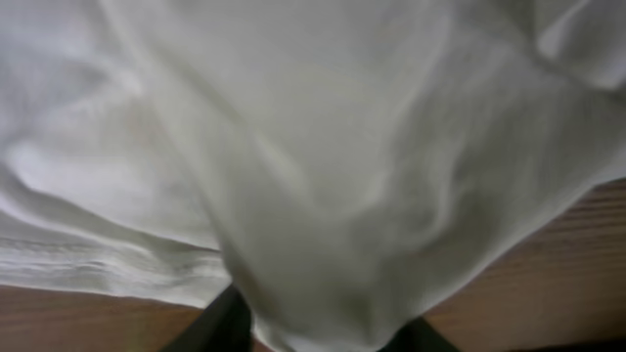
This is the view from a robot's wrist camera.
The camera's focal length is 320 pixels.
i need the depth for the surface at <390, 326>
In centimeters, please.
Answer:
7.0
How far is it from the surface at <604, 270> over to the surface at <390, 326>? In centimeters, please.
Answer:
14.7
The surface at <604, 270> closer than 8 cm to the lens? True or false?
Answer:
False.
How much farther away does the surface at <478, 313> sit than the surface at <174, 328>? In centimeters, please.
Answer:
4.0
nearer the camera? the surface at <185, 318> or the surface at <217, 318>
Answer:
surface at <217, 318>
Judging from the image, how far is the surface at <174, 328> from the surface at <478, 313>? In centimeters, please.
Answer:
15.3
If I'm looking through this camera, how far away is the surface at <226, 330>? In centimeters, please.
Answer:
6.7
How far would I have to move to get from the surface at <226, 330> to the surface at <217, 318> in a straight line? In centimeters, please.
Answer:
0.4
